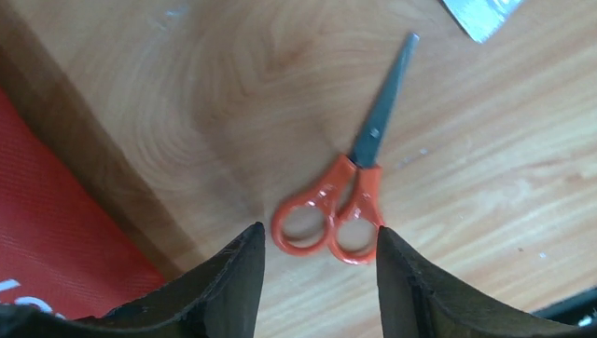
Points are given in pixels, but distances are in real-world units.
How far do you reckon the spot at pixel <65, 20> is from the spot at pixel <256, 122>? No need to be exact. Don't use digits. Fifty-nine millimetres
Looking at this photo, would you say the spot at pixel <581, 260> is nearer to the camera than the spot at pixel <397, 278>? No
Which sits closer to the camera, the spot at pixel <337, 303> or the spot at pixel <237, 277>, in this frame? The spot at pixel <237, 277>
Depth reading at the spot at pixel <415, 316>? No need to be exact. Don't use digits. Eighty-five millimetres
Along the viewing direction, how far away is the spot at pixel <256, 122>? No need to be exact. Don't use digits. One hundred thirty-three millimetres
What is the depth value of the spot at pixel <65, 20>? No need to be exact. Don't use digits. One hundred sixteen millimetres
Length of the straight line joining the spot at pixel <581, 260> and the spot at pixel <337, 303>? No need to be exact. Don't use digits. One hundred fourteen millimetres
